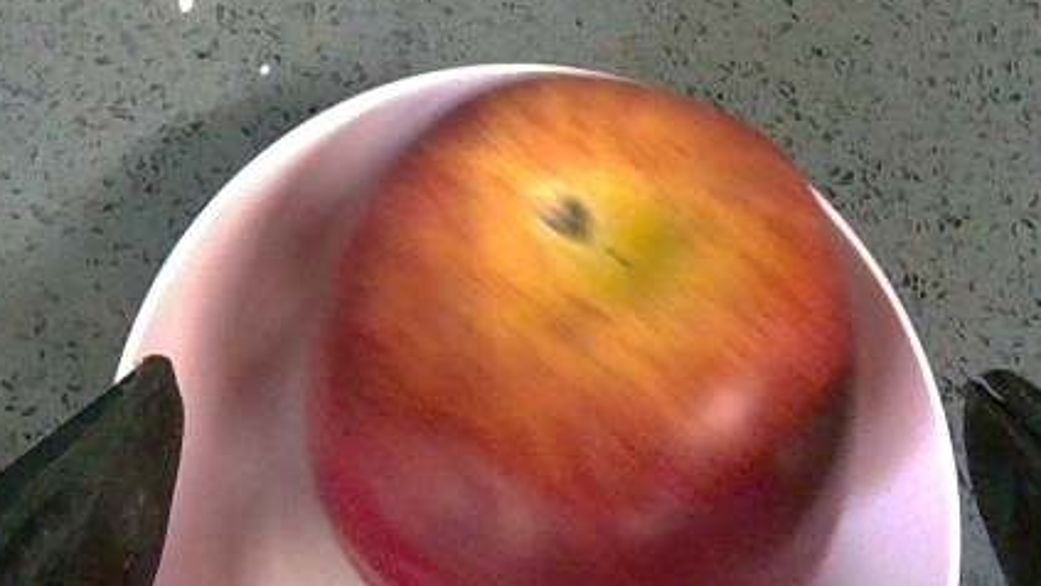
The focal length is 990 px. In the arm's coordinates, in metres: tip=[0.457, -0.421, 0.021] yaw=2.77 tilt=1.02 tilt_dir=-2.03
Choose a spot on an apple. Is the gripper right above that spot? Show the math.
Apple: pixel (584, 363)
Going straight down, the gripper lands at: (562, 401)
Gap right in the picture ≈ 0.001 m
Gap up in the picture ≈ 0.003 m
Picture right, in the arm's axes = (cos(yaw), sin(yaw)) = (cos(2.77), sin(2.77)) = (-0.932, 0.363)
Picture up, in the arm's axes = (-sin(yaw), cos(yaw)) = (-0.363, -0.932)
Move = gap right * picture right + gap up * picture up = 0.001 * (-0.932, 0.363) + 0.003 * (-0.363, -0.932) = (-0.002, -0.002) m
New position = tip + move = (0.457, -0.421) + (-0.002, -0.002) = (0.455, -0.423) m
Length of the move = sqrt((-0.002)^2 + (-0.002)^2) = 0.003 m
Lined up (within 0.02 m)? 0.003 < 0.02, so yes
